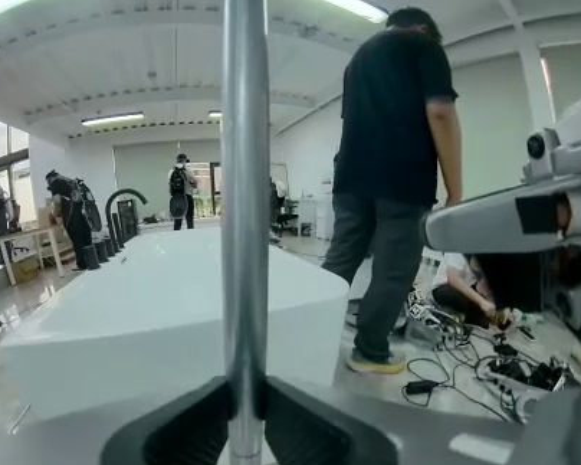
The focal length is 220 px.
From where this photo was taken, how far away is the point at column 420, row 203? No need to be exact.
75 centimetres
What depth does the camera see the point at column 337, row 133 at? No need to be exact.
403 centimetres
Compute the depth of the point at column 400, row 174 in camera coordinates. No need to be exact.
76 centimetres
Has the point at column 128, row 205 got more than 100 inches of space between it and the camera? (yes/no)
yes
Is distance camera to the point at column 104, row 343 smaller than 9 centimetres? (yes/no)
no
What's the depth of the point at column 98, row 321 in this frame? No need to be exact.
26 centimetres
